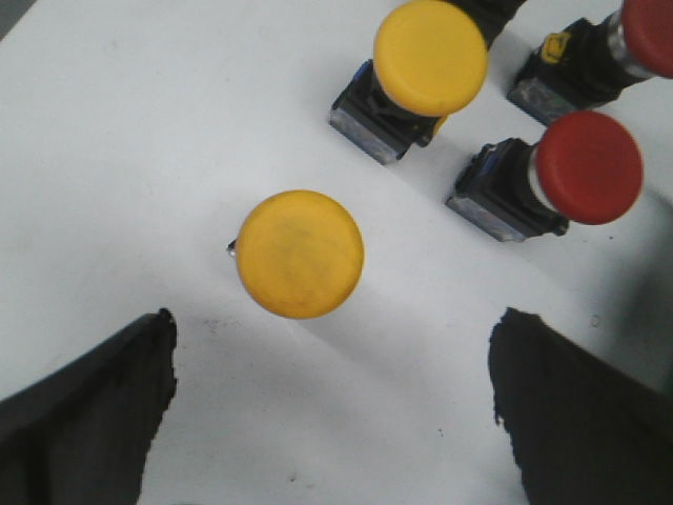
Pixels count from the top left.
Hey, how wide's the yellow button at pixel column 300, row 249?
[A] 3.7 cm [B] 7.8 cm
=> [A]
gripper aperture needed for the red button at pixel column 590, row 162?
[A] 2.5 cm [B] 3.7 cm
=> [B]
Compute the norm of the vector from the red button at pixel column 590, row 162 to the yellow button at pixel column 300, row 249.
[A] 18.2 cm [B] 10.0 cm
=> [B]
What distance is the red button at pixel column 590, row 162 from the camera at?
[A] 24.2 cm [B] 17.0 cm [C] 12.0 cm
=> [B]
